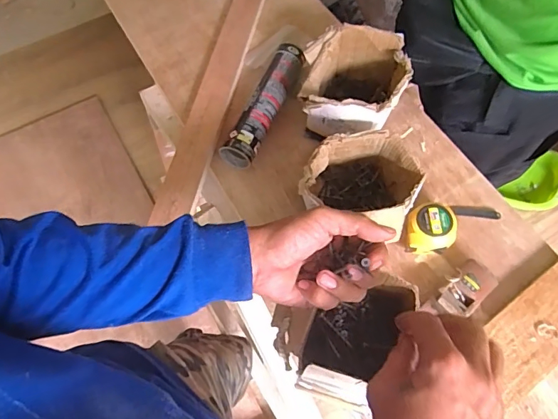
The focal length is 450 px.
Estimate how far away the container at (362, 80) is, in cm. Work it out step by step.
Edges: (304, 80), (411, 80)
Actual span ≈ 15.1 cm
Apparent span = 411 - 304 = 107 px
Distance from the camera = focal length · actual span / apparent span = 450 · 15.1 / 107 = 63.5 cm
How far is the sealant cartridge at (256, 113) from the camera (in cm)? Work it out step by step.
Edges: (298, 46), (229, 164)
Actual span ≈ 20.5 cm
Apparent span = √((298 - 229)² + (164 - 46)²) = 137 px
Distance from the camera = focal length · actual span / apparent span = 450 · 20.5 / 137 = 67.3 cm
